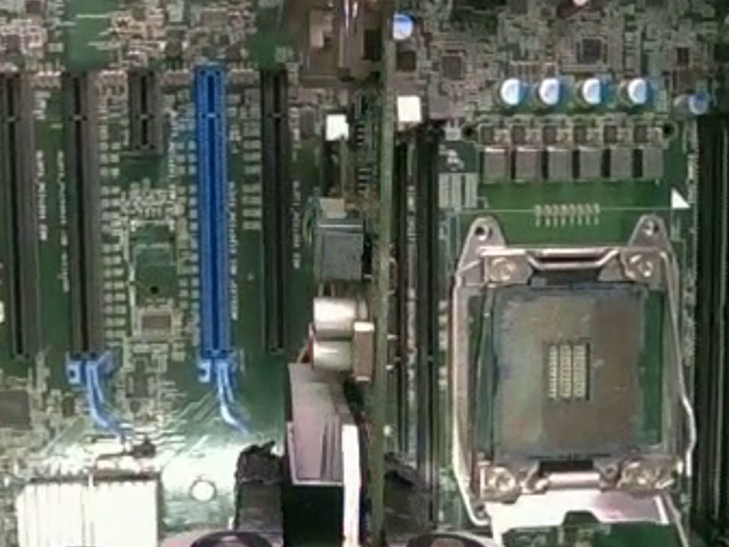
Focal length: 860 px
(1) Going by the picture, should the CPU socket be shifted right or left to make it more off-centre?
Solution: right
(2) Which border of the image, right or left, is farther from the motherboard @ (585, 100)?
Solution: left
